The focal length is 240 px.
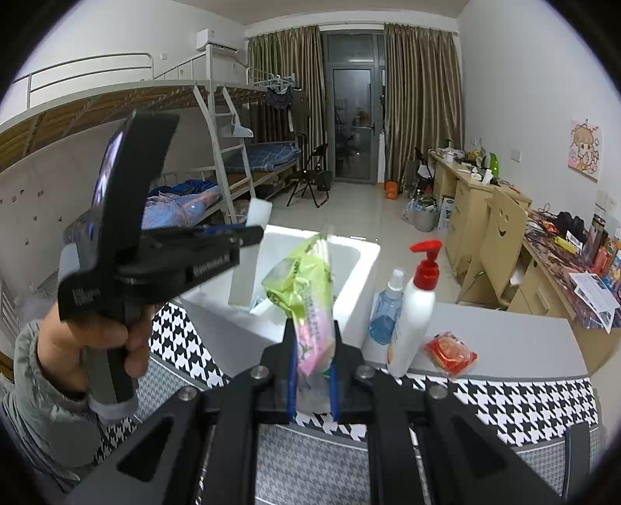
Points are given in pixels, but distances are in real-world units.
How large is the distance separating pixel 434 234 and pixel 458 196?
676 mm

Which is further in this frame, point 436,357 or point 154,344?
point 154,344

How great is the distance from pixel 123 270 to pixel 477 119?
339.4 cm

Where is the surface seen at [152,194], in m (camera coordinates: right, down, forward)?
(-1.477, -0.563, 1.837)

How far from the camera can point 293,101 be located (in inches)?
109.38

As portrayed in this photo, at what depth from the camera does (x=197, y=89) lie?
1.301 meters

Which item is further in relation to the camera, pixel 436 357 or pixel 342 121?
pixel 342 121

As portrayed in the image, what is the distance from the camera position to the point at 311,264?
0.114 meters

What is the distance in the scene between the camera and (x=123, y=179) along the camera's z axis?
0.266 feet

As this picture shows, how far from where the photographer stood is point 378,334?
34.7 centimetres

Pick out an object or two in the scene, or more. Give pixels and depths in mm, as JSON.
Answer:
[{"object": "box", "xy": [362, 288], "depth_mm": 218}, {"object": "plastic packet", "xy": [309, 307], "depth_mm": 105}, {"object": "white pump bottle", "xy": [414, 315], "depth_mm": 234}, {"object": "red snack packet", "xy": [451, 352], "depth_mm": 288}, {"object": "blue spray bottle", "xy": [385, 311], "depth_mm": 324}]

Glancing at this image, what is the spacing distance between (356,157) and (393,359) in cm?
376.4

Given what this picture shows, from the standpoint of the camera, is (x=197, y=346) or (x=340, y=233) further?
(x=340, y=233)

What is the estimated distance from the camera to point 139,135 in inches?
3.16

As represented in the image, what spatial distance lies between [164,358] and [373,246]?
1.226ft

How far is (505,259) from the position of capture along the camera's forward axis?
78.1 centimetres

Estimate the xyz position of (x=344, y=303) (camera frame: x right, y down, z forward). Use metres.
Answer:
(0.030, 0.044, 0.202)

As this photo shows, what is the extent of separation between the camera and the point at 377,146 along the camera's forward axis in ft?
11.009
